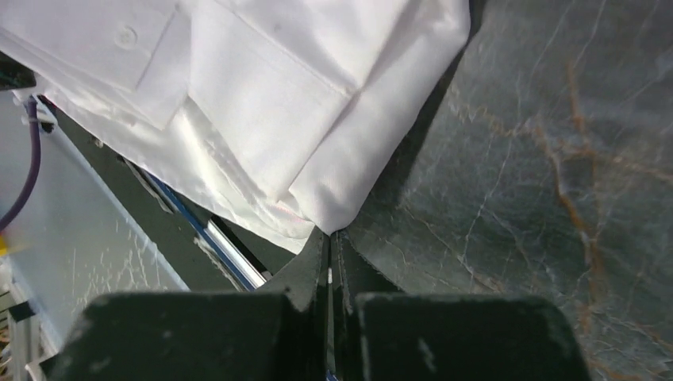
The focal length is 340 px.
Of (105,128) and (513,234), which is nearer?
(513,234)

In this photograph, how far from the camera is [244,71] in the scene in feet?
0.50

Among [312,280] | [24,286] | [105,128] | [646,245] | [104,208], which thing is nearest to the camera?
[312,280]

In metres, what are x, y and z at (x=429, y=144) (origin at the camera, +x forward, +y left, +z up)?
(0.136, -0.038, 0.019)

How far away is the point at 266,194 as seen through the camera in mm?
162

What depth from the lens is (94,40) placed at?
180mm

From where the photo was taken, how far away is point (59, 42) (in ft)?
0.58

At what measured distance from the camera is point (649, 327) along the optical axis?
0.360 ft

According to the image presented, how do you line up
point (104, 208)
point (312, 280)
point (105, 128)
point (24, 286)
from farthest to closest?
point (24, 286)
point (104, 208)
point (105, 128)
point (312, 280)

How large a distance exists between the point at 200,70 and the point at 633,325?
20.2 centimetres

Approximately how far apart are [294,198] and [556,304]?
10.9 centimetres

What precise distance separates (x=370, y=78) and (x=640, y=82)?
0.08m

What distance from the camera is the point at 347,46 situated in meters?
0.13

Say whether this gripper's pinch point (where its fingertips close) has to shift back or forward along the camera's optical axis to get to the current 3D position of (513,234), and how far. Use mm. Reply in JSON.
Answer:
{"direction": "back", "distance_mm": 23}

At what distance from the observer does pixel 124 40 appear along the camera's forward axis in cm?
18.3

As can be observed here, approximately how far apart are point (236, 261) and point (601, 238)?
190mm

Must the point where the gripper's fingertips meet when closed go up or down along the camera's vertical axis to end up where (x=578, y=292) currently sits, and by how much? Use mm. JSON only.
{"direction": "down", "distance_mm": 18}

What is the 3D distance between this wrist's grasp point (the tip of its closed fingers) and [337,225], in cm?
1.1

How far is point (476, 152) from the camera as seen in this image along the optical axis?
0.416 ft

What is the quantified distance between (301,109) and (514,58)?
0.258 feet

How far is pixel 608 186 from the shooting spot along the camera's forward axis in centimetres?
10.7

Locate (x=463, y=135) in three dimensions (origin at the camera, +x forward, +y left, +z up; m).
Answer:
(0.128, -0.048, 0.021)

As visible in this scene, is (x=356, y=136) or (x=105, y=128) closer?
(x=356, y=136)

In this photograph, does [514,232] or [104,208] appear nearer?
[514,232]

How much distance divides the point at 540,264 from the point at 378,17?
0.345 feet

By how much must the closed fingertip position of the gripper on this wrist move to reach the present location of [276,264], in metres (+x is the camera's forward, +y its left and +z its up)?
(0.052, 0.033, -0.026)

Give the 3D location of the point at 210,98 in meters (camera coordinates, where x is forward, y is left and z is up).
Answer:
(0.167, 0.061, 0.046)
